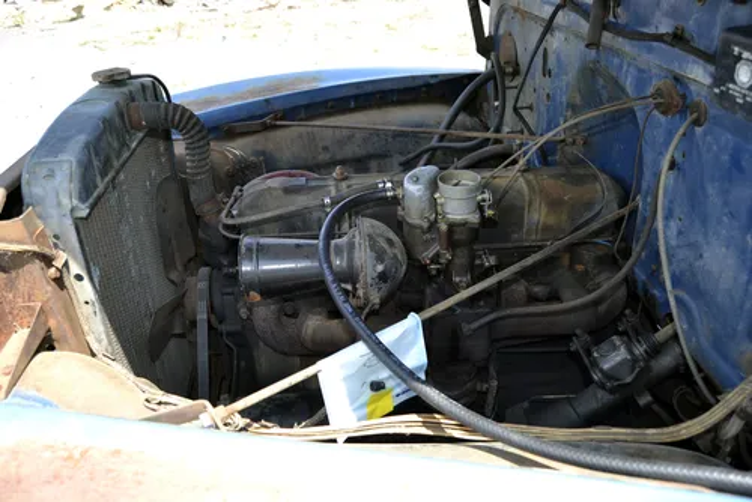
Straight-line distance, the electrical wire seen at 665,257 to the radiator seen at 110,226: 0.9 meters.
The vector from the black cable seen at 584,298 to the paper tag seen at 370,376 has a length of 0.5 meters.
From the viewpoint of this photo, the radiator seen at 110,226 is 1.6 meters away.
The point at 700,77 and the point at 307,263 are 0.7 meters apart.
